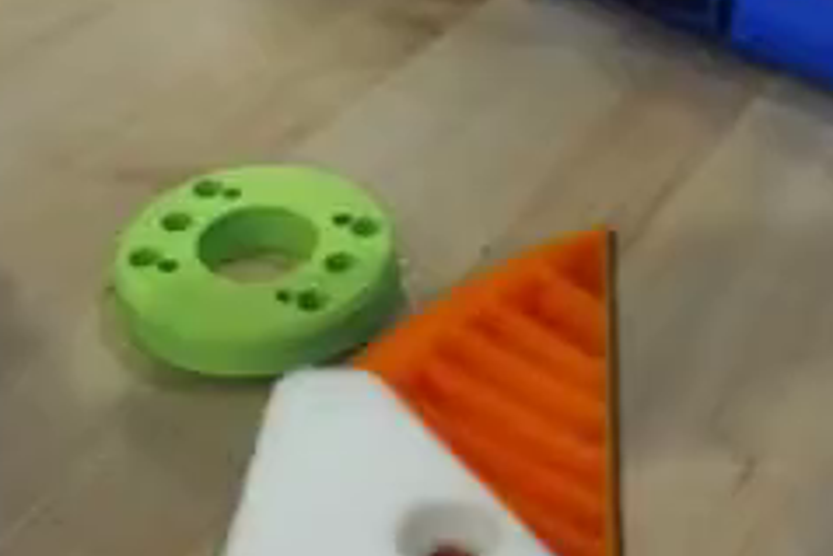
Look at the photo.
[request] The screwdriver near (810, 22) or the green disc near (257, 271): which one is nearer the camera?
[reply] The closer one is the green disc.
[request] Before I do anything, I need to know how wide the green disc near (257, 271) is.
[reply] The green disc near (257, 271): about 85 millimetres.
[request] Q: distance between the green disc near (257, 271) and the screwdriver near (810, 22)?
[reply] Close to 246 millimetres.
